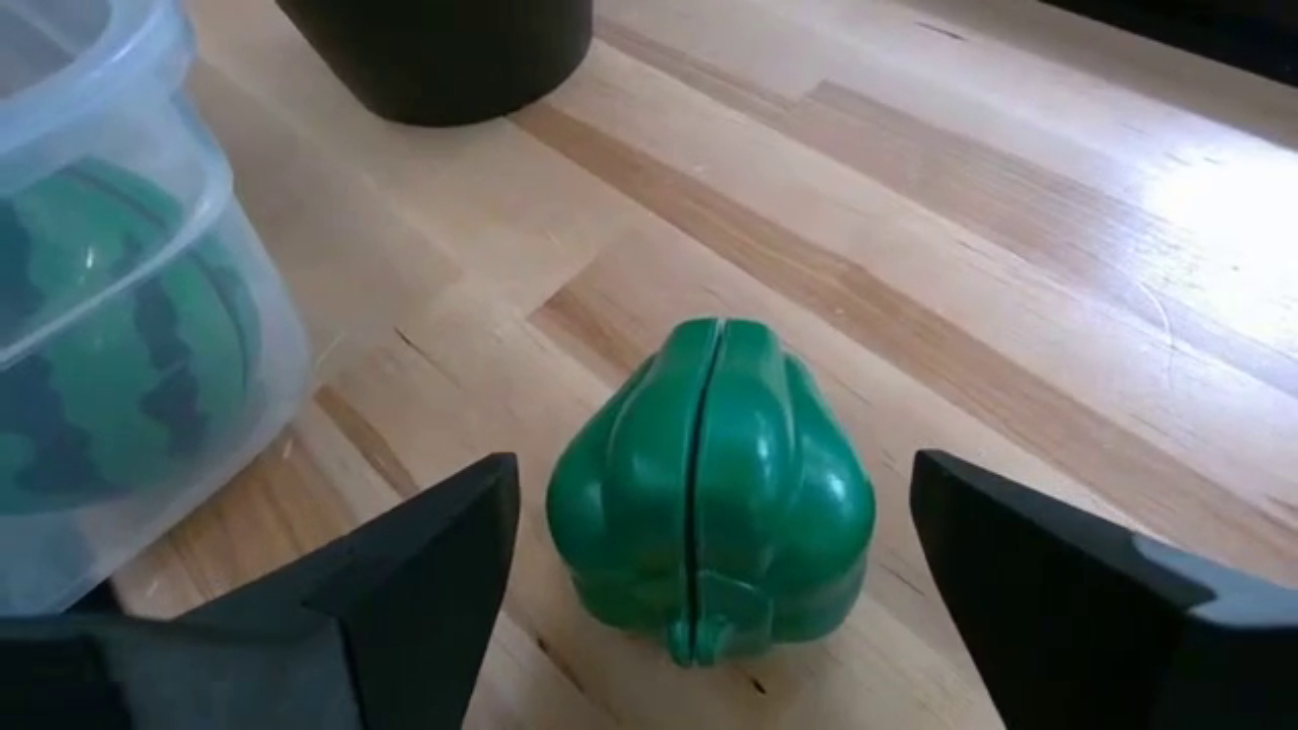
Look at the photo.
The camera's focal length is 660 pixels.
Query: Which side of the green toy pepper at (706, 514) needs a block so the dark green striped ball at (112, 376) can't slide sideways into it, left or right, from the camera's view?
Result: left
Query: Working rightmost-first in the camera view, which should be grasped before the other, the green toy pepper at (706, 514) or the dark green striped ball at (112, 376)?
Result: the green toy pepper
